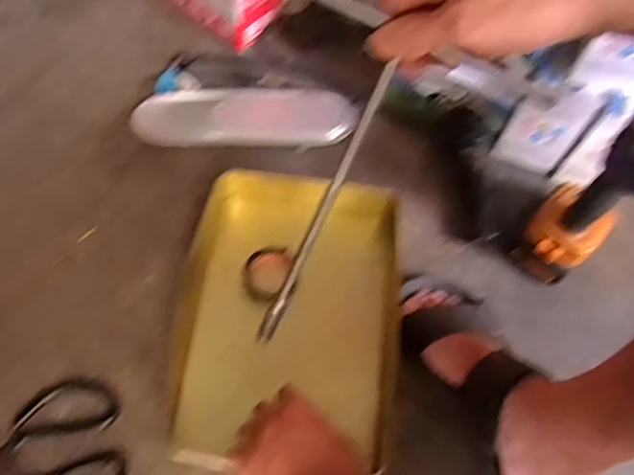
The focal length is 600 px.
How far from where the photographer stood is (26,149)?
28.28 inches

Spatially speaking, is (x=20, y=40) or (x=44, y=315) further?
(x=20, y=40)

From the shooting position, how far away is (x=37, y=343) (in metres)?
0.615

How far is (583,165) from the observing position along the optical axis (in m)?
0.721

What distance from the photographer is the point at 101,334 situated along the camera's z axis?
24.66 inches

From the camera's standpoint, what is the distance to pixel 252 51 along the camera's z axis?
32.45 inches

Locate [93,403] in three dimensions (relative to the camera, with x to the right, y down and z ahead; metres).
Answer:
(-0.223, 0.166, 0.597)

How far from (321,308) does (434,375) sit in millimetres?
141

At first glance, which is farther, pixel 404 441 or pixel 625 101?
pixel 625 101

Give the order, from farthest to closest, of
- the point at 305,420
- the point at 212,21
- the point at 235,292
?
1. the point at 212,21
2. the point at 235,292
3. the point at 305,420

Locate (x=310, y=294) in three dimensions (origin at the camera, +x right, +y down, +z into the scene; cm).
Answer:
(-0.7, 6.2, 65.4)

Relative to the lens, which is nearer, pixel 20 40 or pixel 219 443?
pixel 219 443

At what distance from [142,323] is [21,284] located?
138 mm

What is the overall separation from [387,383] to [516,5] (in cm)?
39.6

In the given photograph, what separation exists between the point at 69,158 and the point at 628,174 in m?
0.614

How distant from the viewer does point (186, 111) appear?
29.30 inches

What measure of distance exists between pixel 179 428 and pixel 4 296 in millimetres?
236

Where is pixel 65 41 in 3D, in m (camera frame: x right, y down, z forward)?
(-0.335, -0.261, 0.797)

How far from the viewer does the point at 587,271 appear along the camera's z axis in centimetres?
68.5

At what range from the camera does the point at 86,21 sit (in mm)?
826

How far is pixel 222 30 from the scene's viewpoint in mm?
809

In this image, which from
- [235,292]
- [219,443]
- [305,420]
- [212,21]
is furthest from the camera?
[212,21]

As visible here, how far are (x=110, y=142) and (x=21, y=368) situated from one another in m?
0.291
